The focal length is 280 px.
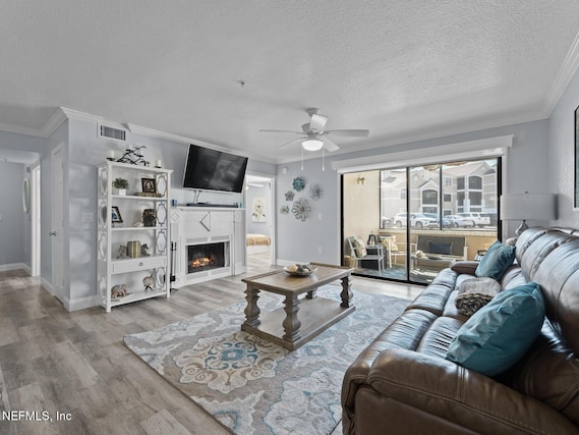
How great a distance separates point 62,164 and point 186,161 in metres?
1.57

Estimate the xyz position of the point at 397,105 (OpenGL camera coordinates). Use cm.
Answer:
(125, 129, -327)

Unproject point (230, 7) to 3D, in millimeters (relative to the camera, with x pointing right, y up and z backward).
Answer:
(-361, 1279, -1714)

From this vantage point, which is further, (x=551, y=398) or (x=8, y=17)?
(x=8, y=17)

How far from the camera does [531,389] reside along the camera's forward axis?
953mm

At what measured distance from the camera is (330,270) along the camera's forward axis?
10.8 feet

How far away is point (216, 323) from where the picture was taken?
9.82 ft

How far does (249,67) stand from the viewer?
2.40 meters

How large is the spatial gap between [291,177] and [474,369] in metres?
5.37

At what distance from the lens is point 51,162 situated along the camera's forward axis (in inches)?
159

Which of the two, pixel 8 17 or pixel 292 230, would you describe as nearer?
pixel 8 17

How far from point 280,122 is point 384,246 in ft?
10.7

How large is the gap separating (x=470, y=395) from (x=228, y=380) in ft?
5.21

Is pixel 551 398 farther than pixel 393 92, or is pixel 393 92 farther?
pixel 393 92

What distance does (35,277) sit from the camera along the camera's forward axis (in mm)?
5081

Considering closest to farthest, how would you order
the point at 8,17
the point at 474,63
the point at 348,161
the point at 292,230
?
the point at 8,17 → the point at 474,63 → the point at 348,161 → the point at 292,230

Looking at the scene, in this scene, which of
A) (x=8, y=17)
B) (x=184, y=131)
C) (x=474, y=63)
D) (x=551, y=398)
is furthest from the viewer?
(x=184, y=131)

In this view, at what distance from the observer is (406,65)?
2.39 metres

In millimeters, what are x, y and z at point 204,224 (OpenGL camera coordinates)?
(-1491, -124, -4892)

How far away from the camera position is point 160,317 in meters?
3.20

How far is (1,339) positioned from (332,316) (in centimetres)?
318

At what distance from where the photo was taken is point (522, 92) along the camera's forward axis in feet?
9.67

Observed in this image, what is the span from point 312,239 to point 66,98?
174 inches
